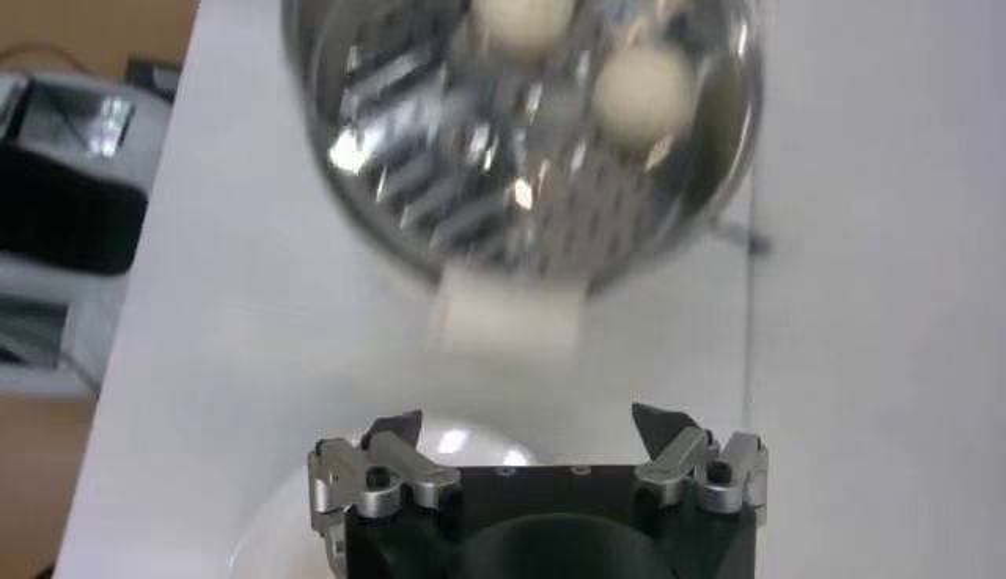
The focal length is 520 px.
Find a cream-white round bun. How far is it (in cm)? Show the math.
Pixel: (645, 92)
Edge pixels: (643, 46), (643, 148)
Apparent size = 148 - 46 = 102 px
Real size ≈ 7.1 cm
Depth = focal length × real size / apparent size = 520 × 7.1 / 102 = 36.2 cm
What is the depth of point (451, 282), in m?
0.29
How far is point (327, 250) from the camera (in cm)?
48.0
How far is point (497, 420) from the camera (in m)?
0.48
